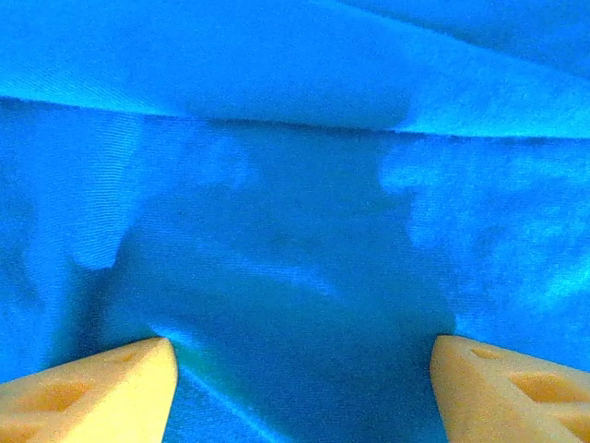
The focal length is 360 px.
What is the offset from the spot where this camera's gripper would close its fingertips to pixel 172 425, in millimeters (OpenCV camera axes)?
(-34, 18, 1)

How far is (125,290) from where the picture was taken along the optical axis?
89 mm

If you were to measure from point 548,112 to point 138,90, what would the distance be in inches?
3.61

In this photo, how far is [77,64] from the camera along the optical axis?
0.255ft

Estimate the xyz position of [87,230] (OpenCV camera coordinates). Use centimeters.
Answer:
(-5.0, 0.2, 8.6)

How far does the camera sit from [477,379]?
0.071 meters

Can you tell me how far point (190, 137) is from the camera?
8.7cm

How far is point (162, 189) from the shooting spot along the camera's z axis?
88 millimetres

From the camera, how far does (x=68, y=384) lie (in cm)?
7.2

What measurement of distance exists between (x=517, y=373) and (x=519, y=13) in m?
0.078

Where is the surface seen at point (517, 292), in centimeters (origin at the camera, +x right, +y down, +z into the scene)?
(5.5, 1.8, 8.9)

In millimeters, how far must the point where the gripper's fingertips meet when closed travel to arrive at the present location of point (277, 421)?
17

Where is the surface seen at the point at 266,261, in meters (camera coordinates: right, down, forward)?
(-0.007, 0.010, 0.087)

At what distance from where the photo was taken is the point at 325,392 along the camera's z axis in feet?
0.302

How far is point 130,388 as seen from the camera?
0.072 metres

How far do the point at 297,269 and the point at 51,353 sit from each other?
0.208 feet

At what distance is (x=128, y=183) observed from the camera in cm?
8.8

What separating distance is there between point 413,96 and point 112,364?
0.286 feet

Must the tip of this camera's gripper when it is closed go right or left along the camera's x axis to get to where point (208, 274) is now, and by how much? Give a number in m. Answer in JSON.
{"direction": "left", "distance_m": 0.022}

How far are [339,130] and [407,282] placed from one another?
0.130ft
